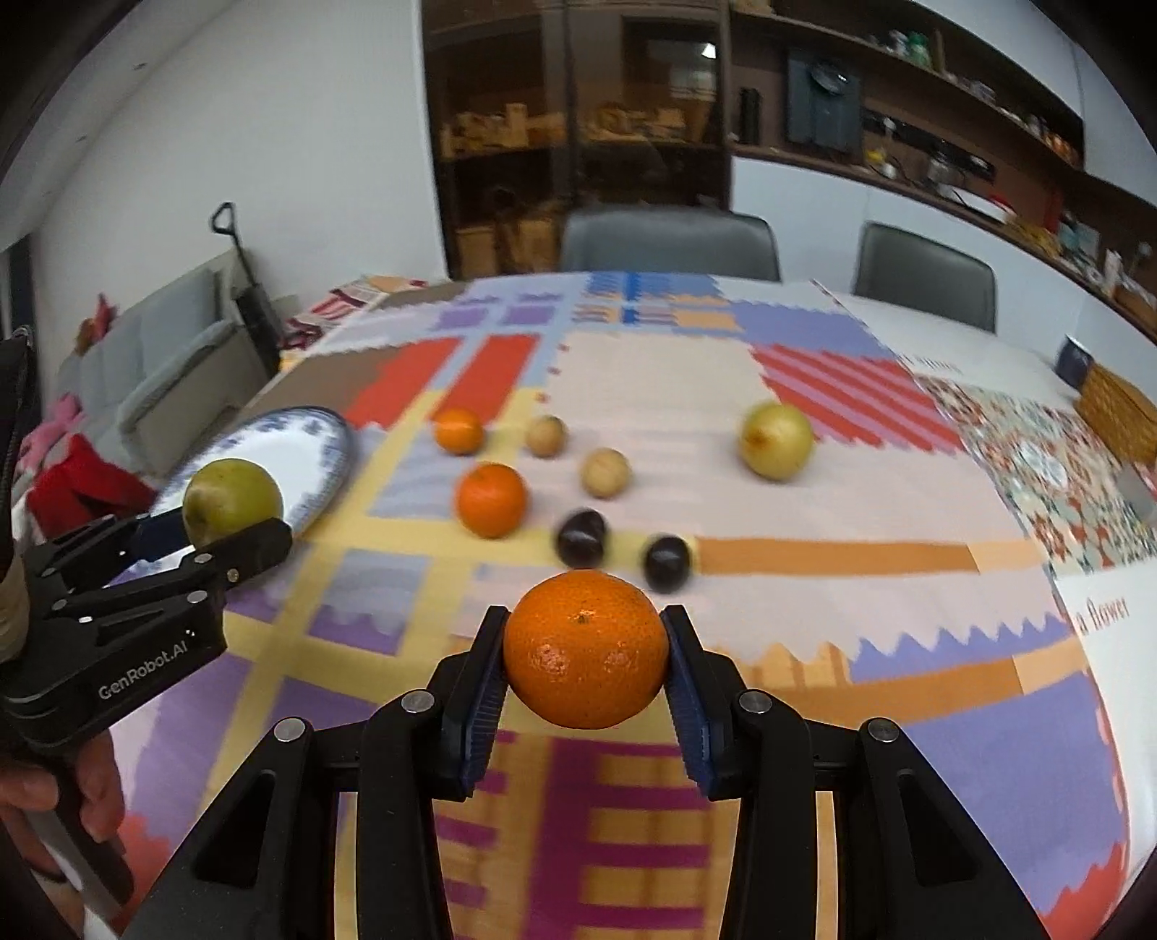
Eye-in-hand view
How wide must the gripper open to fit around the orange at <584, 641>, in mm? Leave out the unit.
37
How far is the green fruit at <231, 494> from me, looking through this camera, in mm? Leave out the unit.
134
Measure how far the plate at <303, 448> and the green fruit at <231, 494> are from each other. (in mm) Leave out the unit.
200
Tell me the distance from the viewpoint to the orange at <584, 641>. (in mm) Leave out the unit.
91
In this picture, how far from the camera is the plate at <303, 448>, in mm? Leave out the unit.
309
